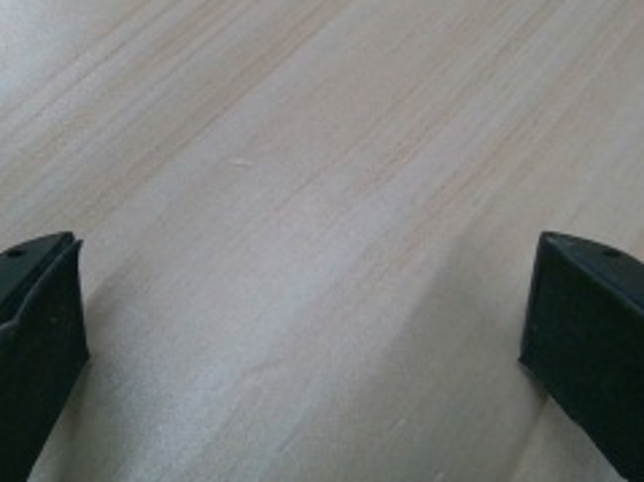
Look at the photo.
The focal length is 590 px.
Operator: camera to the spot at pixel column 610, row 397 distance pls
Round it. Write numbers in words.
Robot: Three inches
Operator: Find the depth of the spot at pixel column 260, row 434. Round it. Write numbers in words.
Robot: Four inches
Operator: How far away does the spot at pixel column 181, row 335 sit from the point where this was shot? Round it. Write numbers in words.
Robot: Four inches
